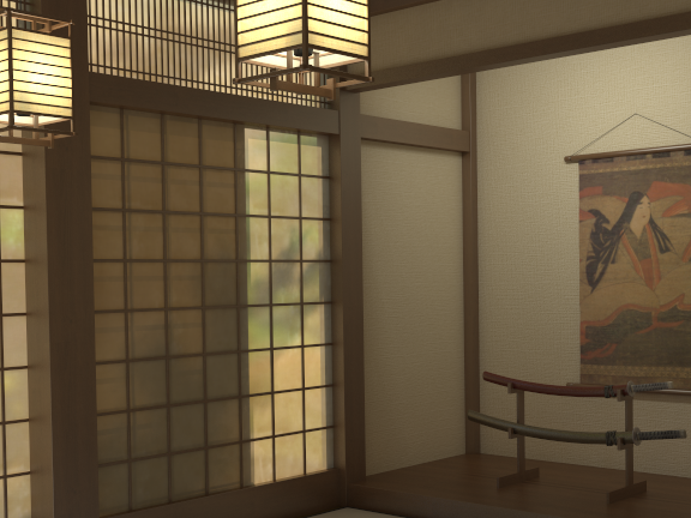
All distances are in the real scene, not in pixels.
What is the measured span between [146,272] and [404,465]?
2.43 metres

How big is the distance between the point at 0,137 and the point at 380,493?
3.70m

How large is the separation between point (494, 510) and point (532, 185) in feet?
7.90

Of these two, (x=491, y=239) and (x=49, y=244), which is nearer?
(x=49, y=244)

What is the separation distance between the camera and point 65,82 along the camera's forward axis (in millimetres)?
3215

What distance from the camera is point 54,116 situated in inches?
125

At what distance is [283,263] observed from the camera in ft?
20.0

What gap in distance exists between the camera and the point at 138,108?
5.27 metres

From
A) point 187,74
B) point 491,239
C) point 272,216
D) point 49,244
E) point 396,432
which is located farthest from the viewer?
point 491,239

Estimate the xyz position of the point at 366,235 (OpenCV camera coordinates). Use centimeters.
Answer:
(13, -14, 665)

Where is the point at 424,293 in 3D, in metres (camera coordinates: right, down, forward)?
(0.52, 0.23, 7.08)

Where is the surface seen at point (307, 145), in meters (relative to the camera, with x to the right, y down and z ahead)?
(-0.22, -0.66, 6.29)

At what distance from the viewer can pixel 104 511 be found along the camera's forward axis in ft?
16.8

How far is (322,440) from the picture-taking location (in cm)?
632

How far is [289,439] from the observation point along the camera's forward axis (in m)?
6.11

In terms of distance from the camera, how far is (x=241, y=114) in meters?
5.76

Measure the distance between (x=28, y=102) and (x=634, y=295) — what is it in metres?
4.52

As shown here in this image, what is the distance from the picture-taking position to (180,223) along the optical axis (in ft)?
18.2

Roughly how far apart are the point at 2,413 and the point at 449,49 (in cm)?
305

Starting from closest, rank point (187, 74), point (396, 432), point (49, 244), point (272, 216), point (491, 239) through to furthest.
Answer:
point (49, 244), point (187, 74), point (272, 216), point (396, 432), point (491, 239)

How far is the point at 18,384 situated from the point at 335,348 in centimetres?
209

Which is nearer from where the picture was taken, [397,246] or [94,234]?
[94,234]
